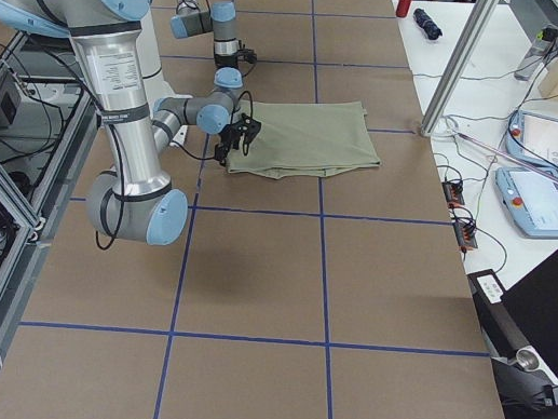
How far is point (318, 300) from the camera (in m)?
1.073
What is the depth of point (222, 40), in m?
1.288
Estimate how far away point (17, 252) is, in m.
2.016
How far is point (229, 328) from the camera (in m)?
1.027
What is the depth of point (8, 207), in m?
1.975
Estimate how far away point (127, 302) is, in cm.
106.9
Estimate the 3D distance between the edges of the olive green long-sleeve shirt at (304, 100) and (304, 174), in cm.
33.6
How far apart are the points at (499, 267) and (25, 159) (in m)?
2.427
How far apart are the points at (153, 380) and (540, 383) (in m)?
0.971
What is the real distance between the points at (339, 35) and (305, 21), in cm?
18.2
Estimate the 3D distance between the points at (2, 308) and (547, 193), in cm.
236.3
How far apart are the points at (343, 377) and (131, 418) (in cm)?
50.4
